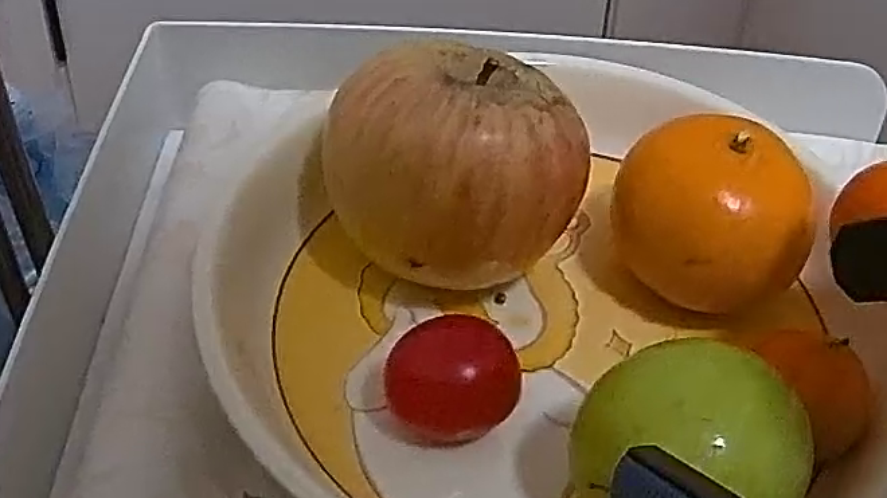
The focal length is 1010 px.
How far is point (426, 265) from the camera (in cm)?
26.4
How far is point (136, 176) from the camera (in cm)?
31.3
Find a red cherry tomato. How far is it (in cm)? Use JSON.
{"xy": [452, 380], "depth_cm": 23.6}
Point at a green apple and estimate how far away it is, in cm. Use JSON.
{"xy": [699, 397], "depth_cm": 19.8}
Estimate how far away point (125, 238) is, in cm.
29.7
